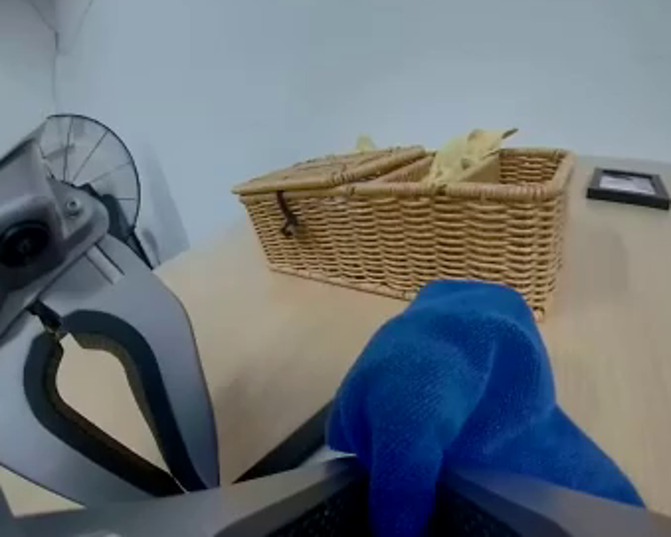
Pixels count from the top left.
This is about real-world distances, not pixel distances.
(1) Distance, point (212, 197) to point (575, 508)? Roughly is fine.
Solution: My estimate is 1514 millimeters.
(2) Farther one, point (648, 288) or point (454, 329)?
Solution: Point (648, 288) is more distant.
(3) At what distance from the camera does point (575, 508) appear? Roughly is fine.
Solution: Somewhere near 43 millimeters.
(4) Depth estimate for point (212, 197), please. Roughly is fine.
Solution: About 1372 millimeters from the camera.
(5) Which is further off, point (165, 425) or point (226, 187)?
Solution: I think point (226, 187).
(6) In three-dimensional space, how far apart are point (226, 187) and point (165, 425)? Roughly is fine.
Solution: roughly 1314 millimeters
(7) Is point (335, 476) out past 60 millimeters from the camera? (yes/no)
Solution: yes
